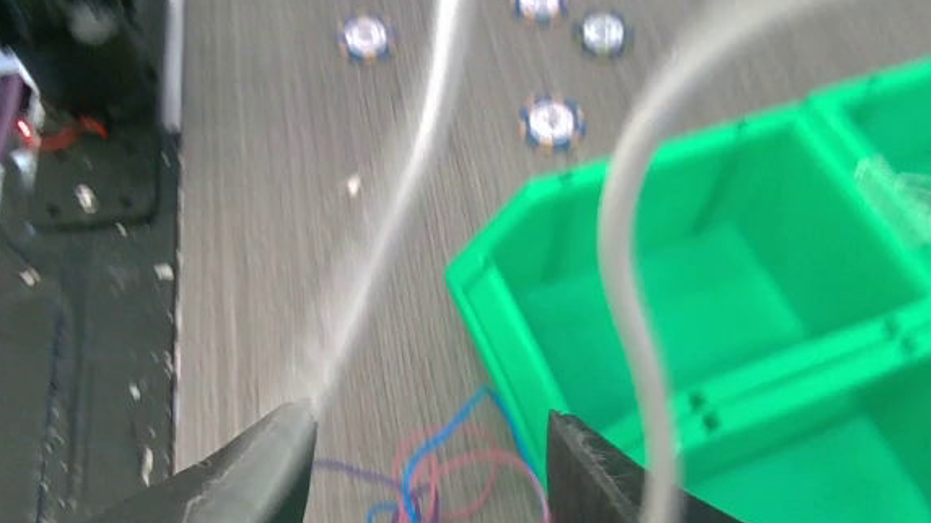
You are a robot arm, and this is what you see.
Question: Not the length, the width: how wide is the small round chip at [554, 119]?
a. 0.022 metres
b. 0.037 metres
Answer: b.

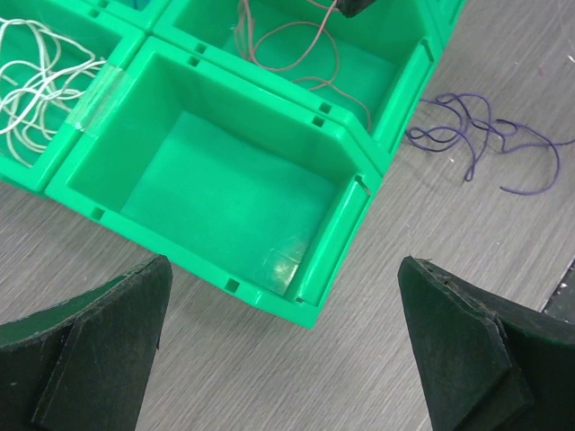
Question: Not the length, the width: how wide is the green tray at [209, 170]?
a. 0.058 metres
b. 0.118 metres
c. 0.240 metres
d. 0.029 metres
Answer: b.

